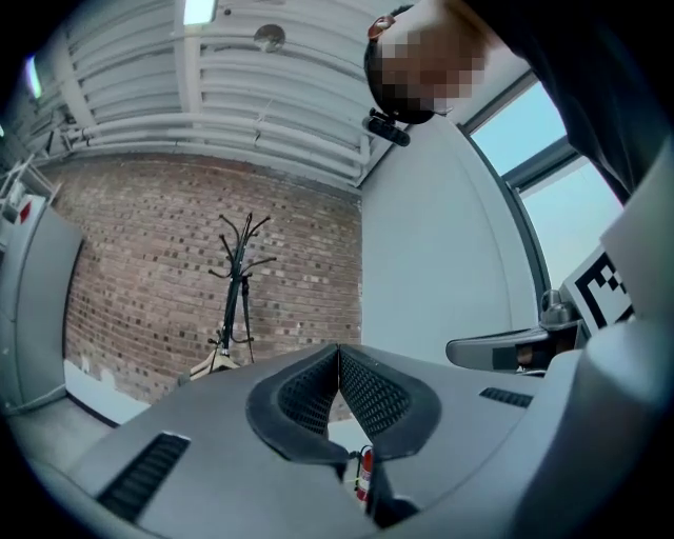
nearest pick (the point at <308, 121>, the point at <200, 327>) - the point at <200, 327>
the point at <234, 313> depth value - 27.6 inches
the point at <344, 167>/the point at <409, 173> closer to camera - the point at <409, 173>
